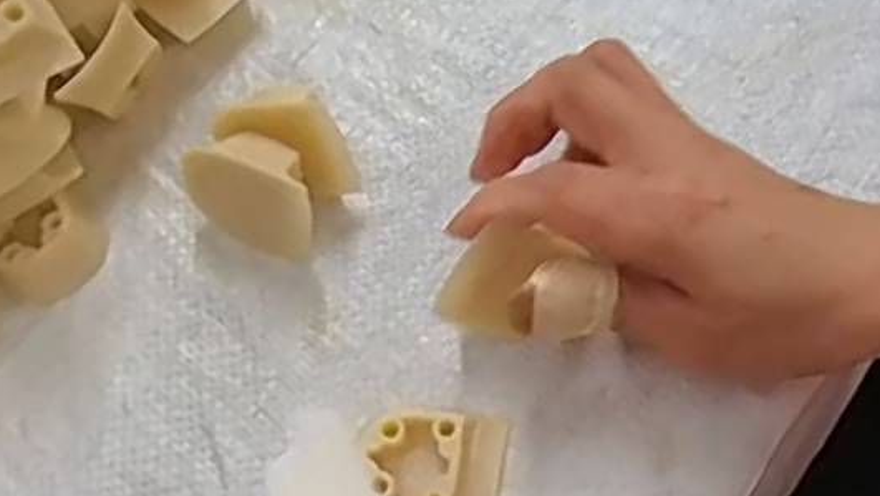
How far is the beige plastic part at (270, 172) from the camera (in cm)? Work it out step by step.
Edge pixels: (317, 95), (212, 222)
True size ≈ 5.4 cm
Size in pixels = √((317 - 212)² + (222 - 95)²) = 165 px
Focal length ≈ 1000 px
Depth = focal length · true size / size in pixels = 1000 · 5.4 / 165 = 32.7 cm
